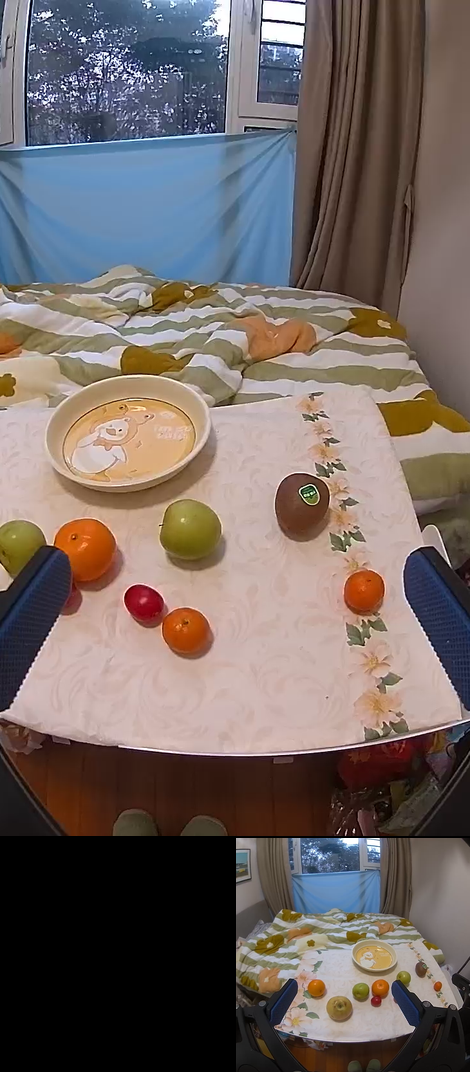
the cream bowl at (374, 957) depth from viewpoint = 48.6 centimetres
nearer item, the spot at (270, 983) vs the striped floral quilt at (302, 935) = The spot at (270, 983)
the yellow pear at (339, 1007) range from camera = 26.7 centimetres
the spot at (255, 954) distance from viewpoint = 67.7 centimetres
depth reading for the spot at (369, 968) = 39.8 centimetres
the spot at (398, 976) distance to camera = 36.7 centimetres
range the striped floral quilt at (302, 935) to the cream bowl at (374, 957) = 73.2 centimetres
